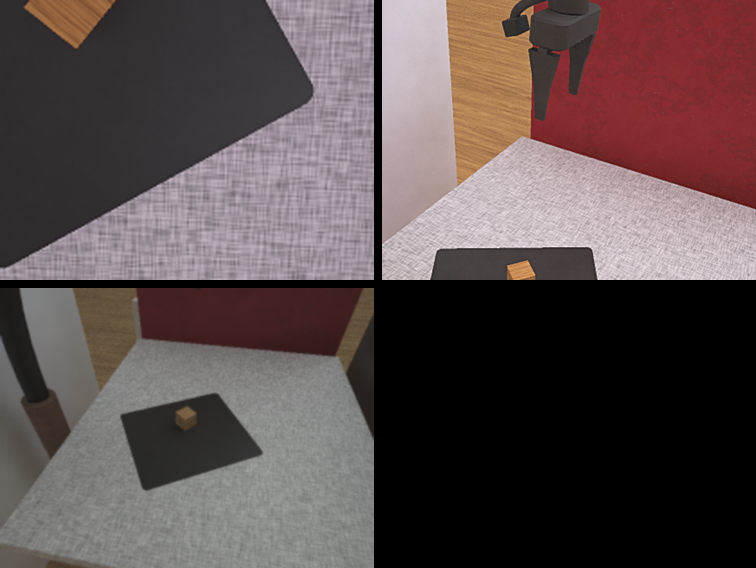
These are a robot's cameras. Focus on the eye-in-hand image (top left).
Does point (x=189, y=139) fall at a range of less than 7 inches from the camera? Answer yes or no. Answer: No
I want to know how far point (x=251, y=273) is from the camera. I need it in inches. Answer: Point (x=251, y=273) sits about 18.5 inches away.
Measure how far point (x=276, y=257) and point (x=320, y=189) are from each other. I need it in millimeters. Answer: They're about 60 millimeters apart.
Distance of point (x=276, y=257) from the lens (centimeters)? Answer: Its depth is about 46.6 centimeters.
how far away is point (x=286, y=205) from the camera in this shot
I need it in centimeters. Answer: About 45.2 centimeters.
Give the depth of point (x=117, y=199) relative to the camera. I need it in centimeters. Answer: Estimated at 45.1 centimeters.
